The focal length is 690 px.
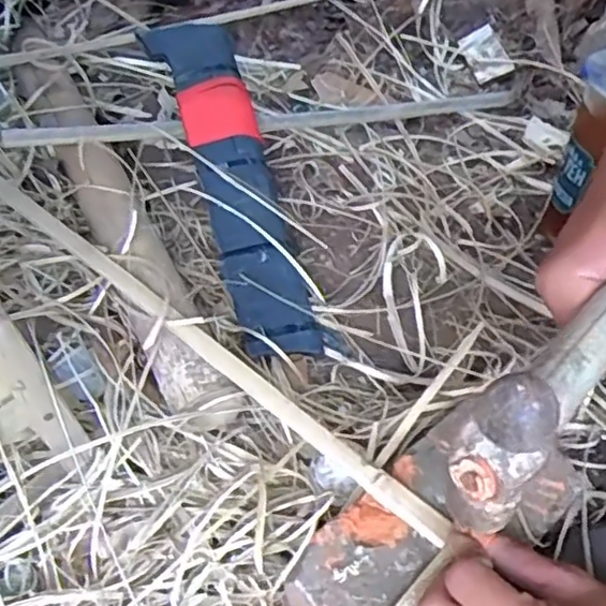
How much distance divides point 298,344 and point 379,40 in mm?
393

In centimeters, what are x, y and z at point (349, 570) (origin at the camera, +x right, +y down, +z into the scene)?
(2.3, 13.3, 33.9)

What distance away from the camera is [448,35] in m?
0.730

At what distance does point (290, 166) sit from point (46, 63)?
232 millimetres

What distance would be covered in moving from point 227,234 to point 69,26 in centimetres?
33.1

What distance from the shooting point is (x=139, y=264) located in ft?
1.493

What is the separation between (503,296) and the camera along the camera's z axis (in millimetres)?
548

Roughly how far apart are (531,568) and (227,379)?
193 mm

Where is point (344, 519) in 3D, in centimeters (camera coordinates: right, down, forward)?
(2.2, 11.4, 35.9)

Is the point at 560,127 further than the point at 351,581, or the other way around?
the point at 560,127

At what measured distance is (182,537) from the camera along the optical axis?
1.284 ft

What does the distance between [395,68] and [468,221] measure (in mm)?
241

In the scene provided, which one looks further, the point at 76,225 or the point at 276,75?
the point at 276,75

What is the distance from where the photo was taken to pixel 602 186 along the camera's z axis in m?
0.326

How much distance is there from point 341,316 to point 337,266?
0.061m

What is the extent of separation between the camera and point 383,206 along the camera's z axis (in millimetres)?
608

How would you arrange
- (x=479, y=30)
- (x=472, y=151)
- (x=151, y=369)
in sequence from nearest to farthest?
(x=151, y=369) < (x=472, y=151) < (x=479, y=30)

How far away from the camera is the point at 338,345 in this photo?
20.24 inches

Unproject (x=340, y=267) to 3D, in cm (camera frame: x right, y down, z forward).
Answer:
(3.1, -2.9, 57.1)

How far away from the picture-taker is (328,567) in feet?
1.112

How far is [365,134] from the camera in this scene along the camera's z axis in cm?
67.9

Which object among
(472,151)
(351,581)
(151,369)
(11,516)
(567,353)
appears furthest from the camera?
(472,151)

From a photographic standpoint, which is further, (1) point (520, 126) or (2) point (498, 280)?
(1) point (520, 126)
